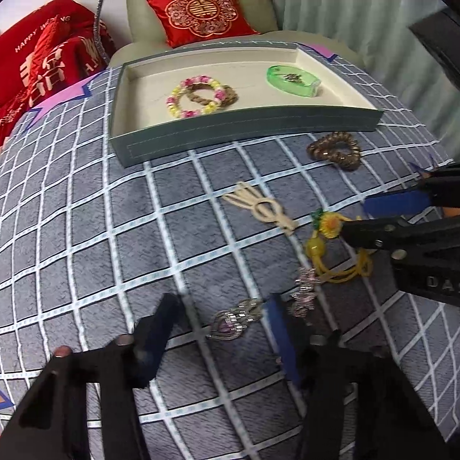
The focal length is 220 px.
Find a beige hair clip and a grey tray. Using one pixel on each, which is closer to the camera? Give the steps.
Beige hair clip: at (261, 207), depth ≈ 14.9 cm
Grey tray: at (240, 136), depth ≈ 17.7 cm
Compare the depths: 14.9 < 17.7
Answer: beige hair clip
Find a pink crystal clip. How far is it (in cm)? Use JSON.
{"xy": [305, 294], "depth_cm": 12.3}
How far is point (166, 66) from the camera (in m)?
0.244
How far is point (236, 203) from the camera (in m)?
0.151
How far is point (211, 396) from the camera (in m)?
0.104
